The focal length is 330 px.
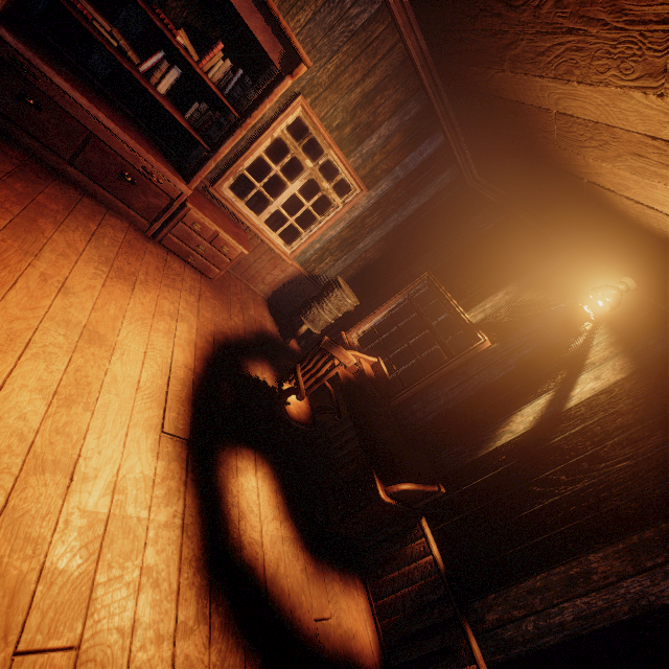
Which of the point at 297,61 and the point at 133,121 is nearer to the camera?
the point at 297,61

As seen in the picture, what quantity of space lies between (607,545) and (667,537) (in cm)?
37

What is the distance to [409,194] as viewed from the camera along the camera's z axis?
17.5ft

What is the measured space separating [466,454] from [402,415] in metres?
0.88

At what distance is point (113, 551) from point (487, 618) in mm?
2900

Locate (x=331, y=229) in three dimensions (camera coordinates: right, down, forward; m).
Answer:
(-0.04, -1.69, 5.39)

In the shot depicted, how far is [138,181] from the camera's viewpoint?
374 cm

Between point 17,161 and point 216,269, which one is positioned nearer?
point 17,161

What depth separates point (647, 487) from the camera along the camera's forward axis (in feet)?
8.50

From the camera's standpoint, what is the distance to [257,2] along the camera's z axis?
3.14 m

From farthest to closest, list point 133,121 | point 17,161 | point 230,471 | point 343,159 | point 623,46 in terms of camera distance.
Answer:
1. point 343,159
2. point 133,121
3. point 17,161
4. point 230,471
5. point 623,46

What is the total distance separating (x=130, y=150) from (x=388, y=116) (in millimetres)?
3199

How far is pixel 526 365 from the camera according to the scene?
3568 mm

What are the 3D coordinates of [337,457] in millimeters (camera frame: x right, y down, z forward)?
(34, 1612, 4391)

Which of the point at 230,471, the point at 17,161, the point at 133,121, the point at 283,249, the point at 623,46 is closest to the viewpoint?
the point at 623,46

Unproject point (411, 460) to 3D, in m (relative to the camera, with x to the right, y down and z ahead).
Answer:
(0.84, 1.38, 3.66)

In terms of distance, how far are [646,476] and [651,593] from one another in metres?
0.79

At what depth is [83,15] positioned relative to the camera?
3051mm

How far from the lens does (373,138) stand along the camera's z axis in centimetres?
464

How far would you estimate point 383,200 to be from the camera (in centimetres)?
527

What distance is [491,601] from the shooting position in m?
2.81

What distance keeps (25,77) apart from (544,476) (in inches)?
232

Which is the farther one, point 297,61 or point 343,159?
point 343,159
